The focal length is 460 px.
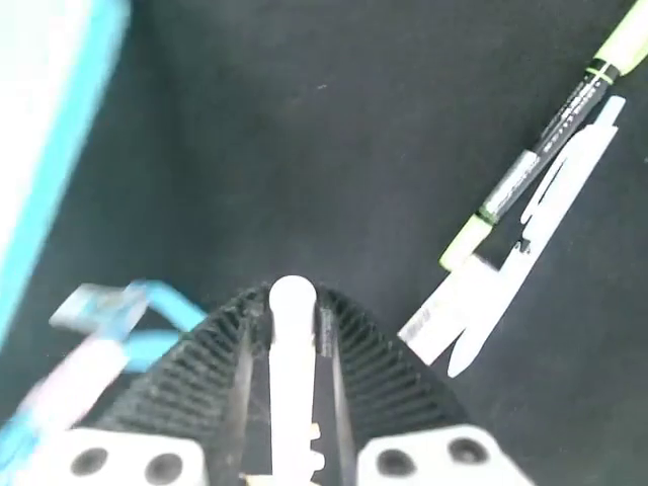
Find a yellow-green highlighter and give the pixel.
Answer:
(537, 153)

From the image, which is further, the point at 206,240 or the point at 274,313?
the point at 206,240

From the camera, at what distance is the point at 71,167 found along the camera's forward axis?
214mm

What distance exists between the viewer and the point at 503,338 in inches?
9.44

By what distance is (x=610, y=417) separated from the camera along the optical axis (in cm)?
25.5

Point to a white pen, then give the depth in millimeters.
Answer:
(292, 375), 129 millimeters

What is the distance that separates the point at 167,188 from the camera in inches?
8.53

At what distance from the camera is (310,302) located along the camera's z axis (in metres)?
0.122

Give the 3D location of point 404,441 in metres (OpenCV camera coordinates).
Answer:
(0.015, 0.034, 0.078)

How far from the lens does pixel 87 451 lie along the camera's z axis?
0.075m

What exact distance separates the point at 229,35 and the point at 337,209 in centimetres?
8.8

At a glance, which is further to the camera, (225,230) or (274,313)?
(225,230)

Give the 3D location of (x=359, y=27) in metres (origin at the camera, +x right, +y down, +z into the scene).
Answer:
(0.017, -0.086, 0.188)

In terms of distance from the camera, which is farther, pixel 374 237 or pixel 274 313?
pixel 374 237

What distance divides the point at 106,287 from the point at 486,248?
191 mm

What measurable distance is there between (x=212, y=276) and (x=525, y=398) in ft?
0.596

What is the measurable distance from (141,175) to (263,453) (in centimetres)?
17.2

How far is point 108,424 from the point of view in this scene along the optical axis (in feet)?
0.270

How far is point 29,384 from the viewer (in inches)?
10.26
